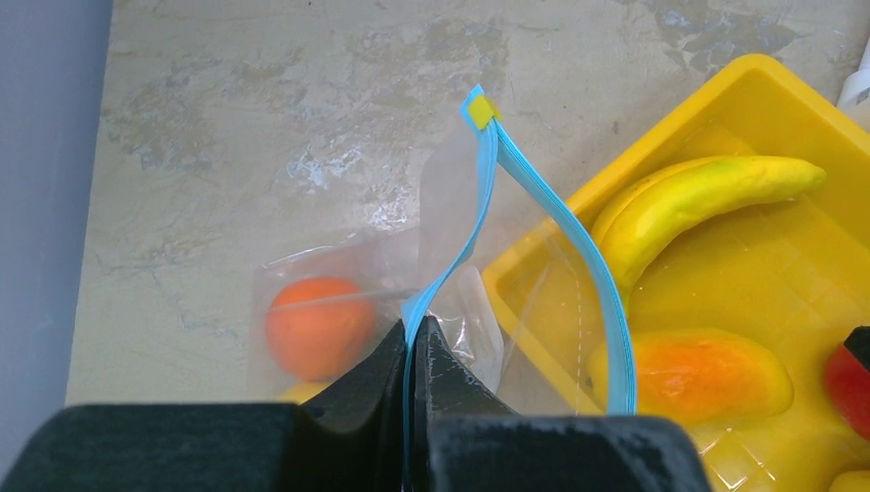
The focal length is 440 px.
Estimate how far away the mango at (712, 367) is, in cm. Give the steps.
True size ≈ 5.4 cm
Edge pixels: (709, 328), (717, 419)
Apparent size = √((717 - 709)² + (419 - 328)²) = 91 px
Depth = focal length · true size / apparent size = 440 · 5.4 / 91 = 26.1 cm
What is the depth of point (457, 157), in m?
0.363
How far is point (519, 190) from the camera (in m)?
0.353
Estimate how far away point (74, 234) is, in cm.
40.7
